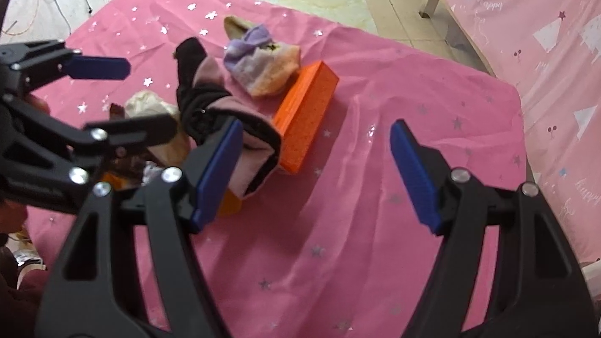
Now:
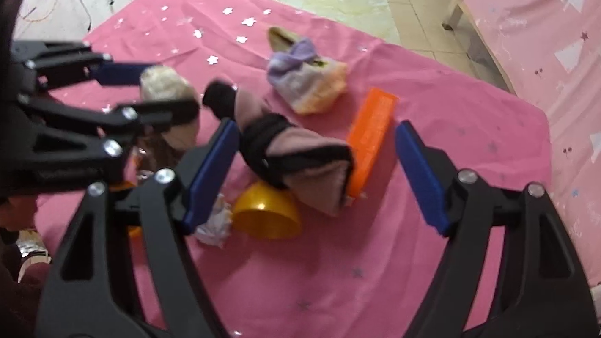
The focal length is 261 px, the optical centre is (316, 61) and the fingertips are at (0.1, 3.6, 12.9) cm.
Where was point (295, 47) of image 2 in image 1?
[249, 33]
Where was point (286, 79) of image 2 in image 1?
[240, 64]
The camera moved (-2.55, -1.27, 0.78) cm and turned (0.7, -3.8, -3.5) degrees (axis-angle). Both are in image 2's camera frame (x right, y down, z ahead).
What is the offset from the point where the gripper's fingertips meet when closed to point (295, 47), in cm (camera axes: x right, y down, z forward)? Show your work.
Match in image 1: (249, 33)
Lens distortion: too large to triangulate
Depth by eye: about 22.3 cm
Right of the camera = (x - centre x) * depth / focal length = (295 - 316) * 22.3 / 261 = -1.8 cm
Down from the camera = (y - centre y) * depth / focal length = (47 - 61) * 22.3 / 261 = -1.2 cm
Offset = (right, down, depth) - fingertips = (-1.8, -1.2, 22.3) - (0.1, 3.6, 12.9) = (-1.9, -4.8, 9.4) cm
Is that point where the fingertips would close? no
